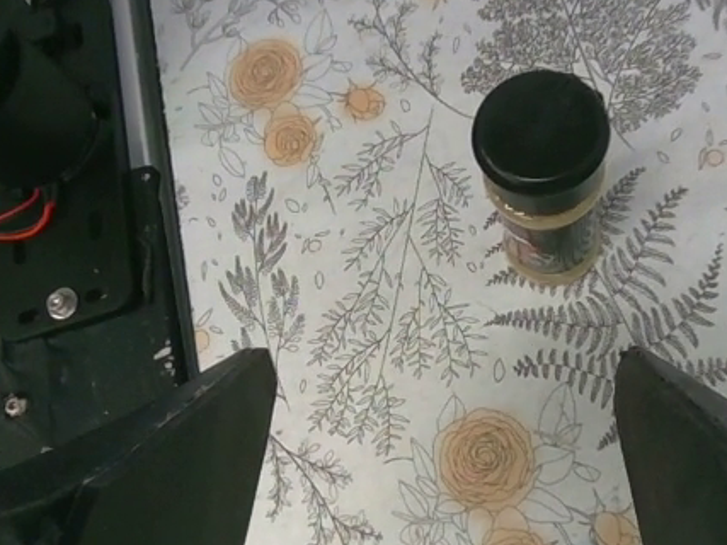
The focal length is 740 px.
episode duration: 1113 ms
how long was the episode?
1113 ms
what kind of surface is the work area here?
White cloth or sheet with a floral and fern print
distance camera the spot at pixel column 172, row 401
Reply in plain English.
The spot at pixel column 172, row 401 sits about 0.112 metres away.
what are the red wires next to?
A black cylindrical part on the black metal frame
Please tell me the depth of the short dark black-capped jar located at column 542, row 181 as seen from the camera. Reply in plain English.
I'd say 0.208 metres.
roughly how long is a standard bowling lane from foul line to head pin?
60 feet, about 18.3 m
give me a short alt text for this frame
Black-lidded jar between gripper fingers, seen from above
